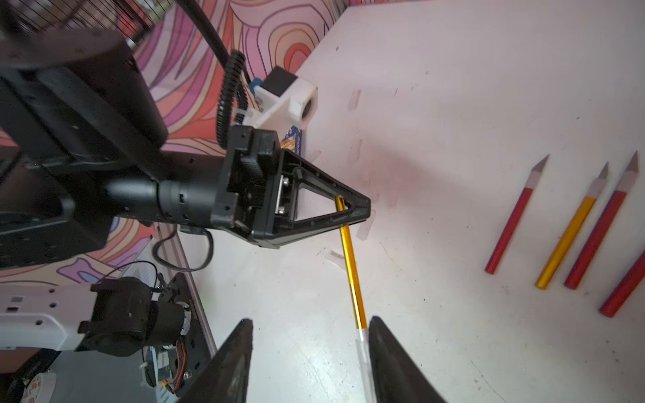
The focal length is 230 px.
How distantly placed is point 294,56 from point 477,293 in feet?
2.20

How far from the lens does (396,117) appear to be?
14.79 inches

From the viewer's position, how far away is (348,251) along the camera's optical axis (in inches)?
6.99

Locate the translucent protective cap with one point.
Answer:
(364, 363)

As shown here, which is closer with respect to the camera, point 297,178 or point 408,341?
point 297,178

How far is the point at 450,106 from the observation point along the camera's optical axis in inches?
13.21

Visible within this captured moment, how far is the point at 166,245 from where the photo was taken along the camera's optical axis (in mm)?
552

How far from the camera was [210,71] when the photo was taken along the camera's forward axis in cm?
54.3

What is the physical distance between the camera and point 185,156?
0.599ft

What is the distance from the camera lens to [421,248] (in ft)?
0.89

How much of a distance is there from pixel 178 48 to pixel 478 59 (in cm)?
57.5

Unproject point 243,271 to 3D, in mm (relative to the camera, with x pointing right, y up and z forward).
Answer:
(-120, -115, 397)

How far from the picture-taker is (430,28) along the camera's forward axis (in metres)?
0.43

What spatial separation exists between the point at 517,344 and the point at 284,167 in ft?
0.83

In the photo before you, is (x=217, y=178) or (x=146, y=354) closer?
(x=217, y=178)

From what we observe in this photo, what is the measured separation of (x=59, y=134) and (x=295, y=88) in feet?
0.54

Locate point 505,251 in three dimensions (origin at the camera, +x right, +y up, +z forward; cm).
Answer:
(20.0, -4.9, 23.2)
